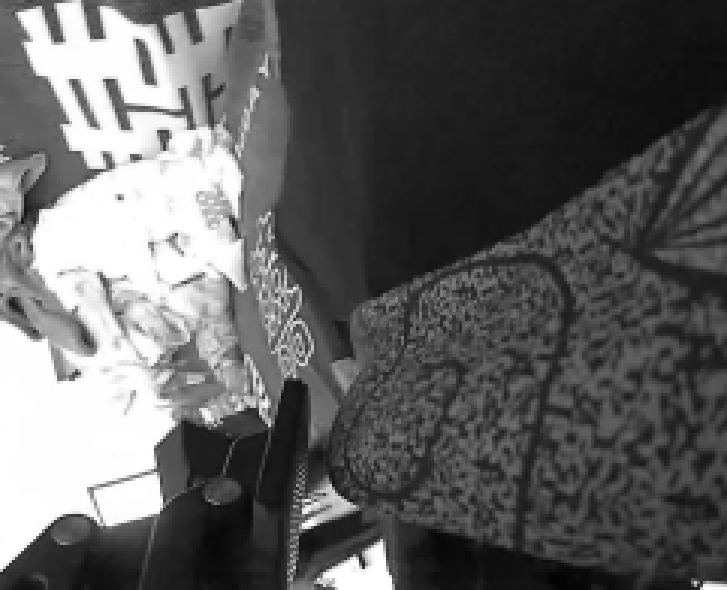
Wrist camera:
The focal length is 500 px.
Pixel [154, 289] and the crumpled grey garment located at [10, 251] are 299 millimetres apart.
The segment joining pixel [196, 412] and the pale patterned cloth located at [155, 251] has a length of 391 millimetres.
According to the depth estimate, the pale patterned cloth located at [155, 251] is 665 millimetres from the camera.
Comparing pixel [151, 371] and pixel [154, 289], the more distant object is pixel [151, 371].
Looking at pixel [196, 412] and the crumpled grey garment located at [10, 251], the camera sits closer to the crumpled grey garment located at [10, 251].
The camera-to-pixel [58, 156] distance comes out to 629 millimetres.
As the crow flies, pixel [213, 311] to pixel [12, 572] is 705 millimetres.
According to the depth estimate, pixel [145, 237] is 656 millimetres from the camera.
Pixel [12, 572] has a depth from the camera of 62 millimetres.
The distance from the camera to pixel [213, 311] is 746 millimetres.
